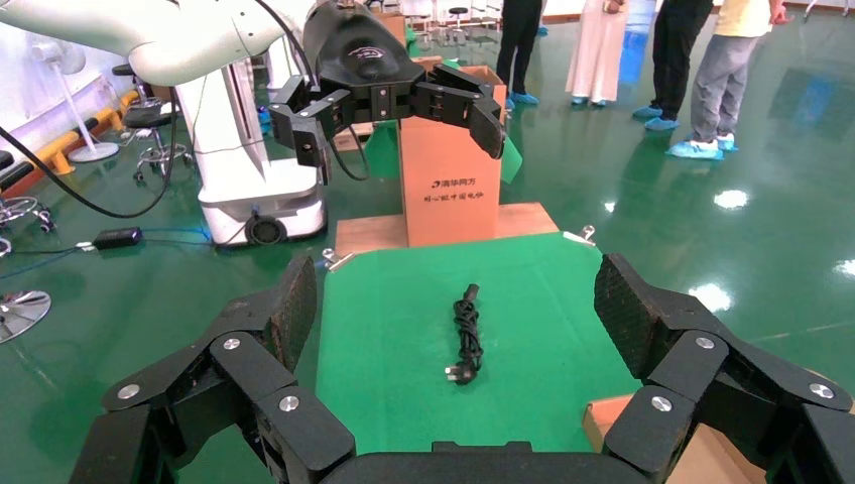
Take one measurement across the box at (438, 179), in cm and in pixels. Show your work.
Real span ≈ 42.5 cm
Edge pixels: (403, 182), (499, 176)
Apparent span = √((499 - 403)² + (182 - 176)²) = 96 px
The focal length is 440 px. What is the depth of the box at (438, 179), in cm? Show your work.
Distance = focal length × real span / apparent span = 440 × 42.5 / 96 = 194.8 cm
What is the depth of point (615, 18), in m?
3.51
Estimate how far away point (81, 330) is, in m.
1.97
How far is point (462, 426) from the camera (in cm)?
63.1
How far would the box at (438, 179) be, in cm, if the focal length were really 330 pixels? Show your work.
Distance = focal length × real span / apparent span = 330 × 42.5 / 96 = 146.1 cm
